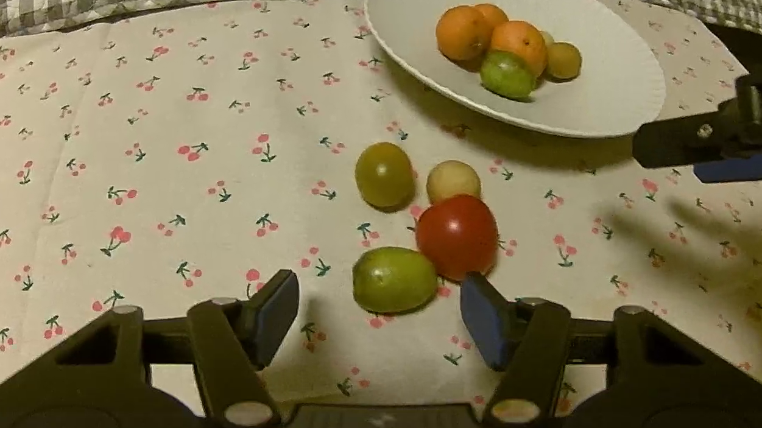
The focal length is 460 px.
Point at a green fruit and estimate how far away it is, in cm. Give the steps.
Pixel: (392, 279)
Opposite edges: (352, 280), (436, 280)
Size in pixels = 436 - 352 = 84 px
Physical size ≈ 3.4 cm
Depth = focal length * physical size / size in pixels = 460 * 3.4 / 84 = 18.6 cm
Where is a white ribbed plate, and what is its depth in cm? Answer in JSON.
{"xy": [619, 89], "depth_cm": 27.7}
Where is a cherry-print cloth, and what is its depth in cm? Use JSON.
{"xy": [162, 161], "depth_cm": 22.9}
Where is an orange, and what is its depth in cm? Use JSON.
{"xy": [517, 38], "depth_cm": 27.5}
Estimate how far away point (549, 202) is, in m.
0.236
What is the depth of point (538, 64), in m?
0.276
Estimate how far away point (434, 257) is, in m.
0.190
